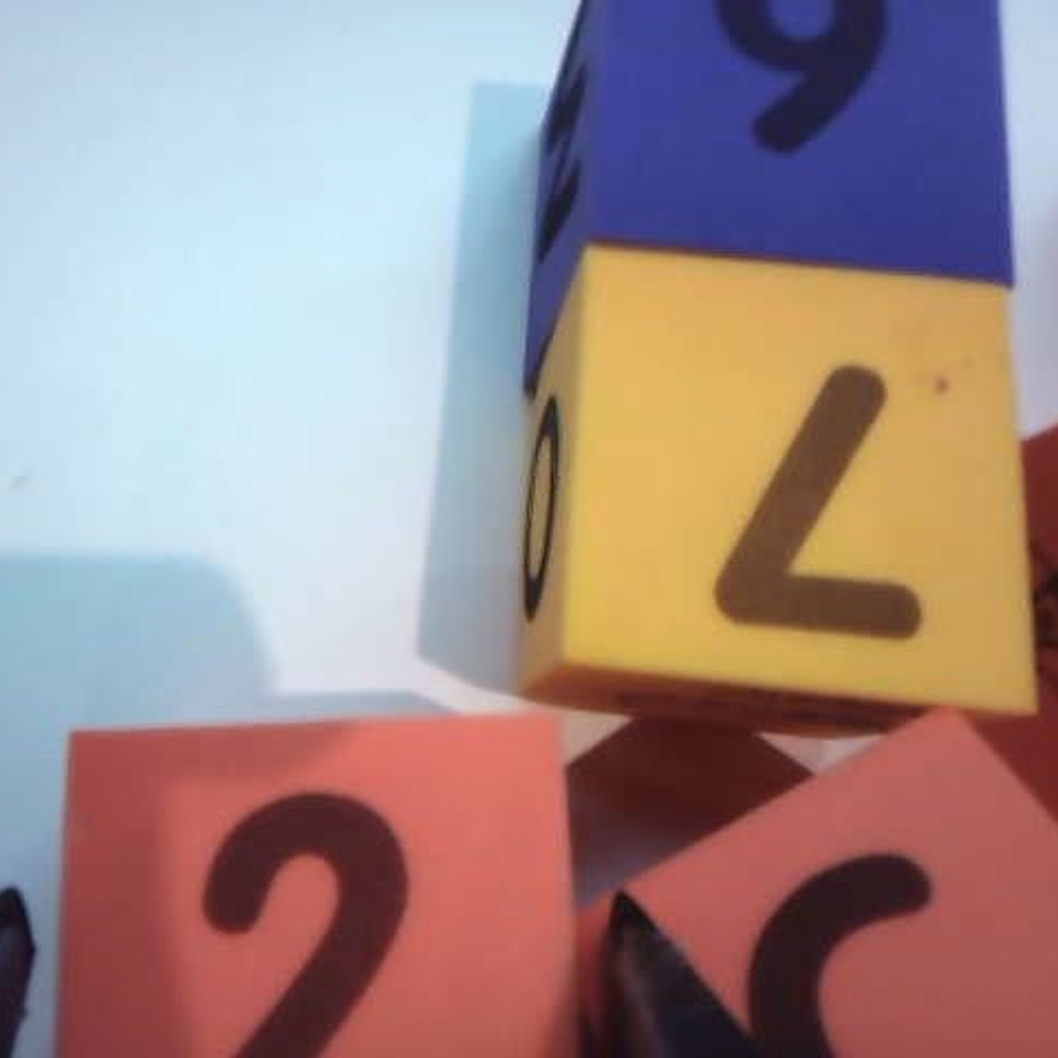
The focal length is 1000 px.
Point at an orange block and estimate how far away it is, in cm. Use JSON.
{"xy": [294, 891], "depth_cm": 9.4}
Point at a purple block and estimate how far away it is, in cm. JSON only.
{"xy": [787, 131], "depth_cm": 11.2}
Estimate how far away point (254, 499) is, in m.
0.15
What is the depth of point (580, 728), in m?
0.15
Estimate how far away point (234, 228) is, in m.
0.16
